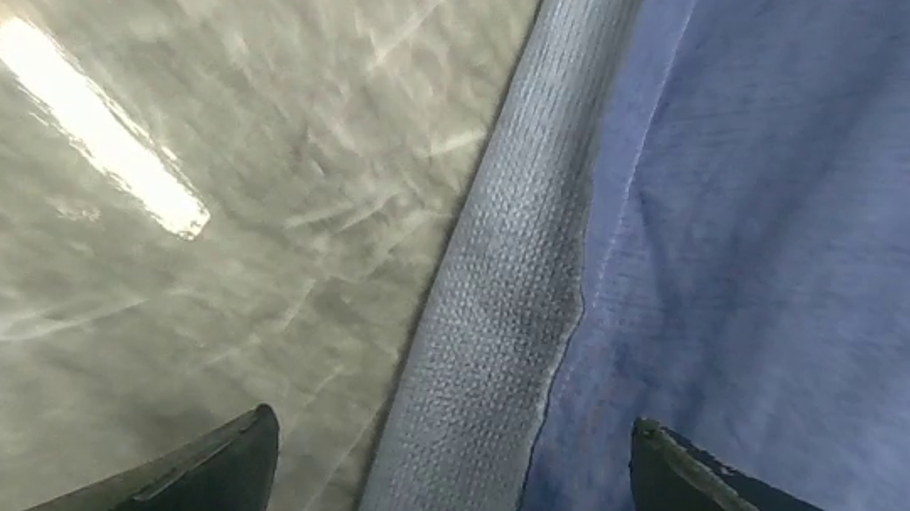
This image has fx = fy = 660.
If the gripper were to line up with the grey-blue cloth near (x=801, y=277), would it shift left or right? The grey-blue cloth near (x=801, y=277)? right.
